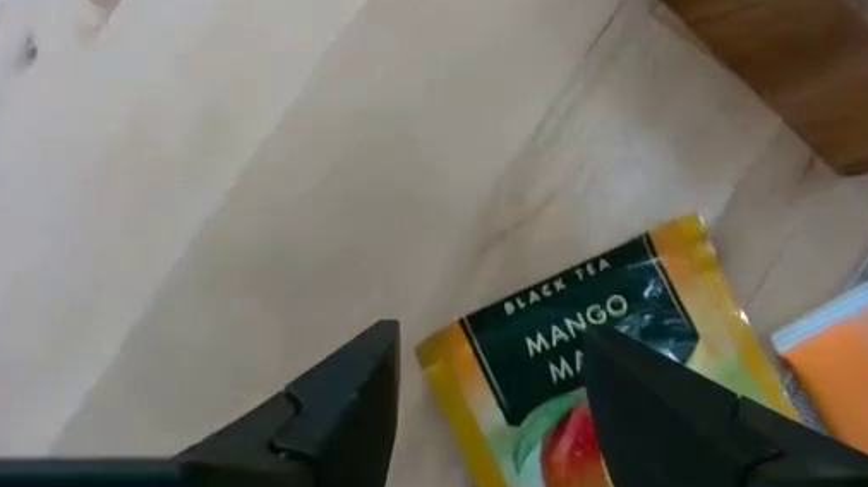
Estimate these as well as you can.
(1) lateral offset of the mango tea sachet seen at x=529, y=378 from the gripper fingers?
Solution: 5 millimeters to the right
(2) Estimate the vertical offset, in the gripper frame, from the end-effector axis to the mango tea sachet seen at x=529, y=378.
Solution: 6 millimeters down
